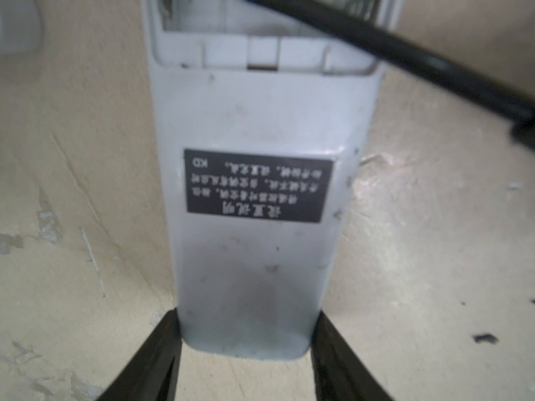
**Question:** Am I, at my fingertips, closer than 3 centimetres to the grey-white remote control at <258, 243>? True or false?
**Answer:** False.

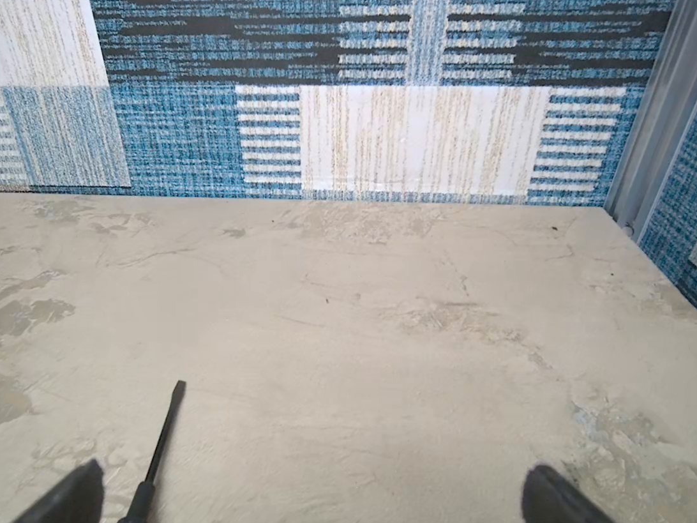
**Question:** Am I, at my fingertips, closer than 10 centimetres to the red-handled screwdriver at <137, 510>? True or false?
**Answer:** False.

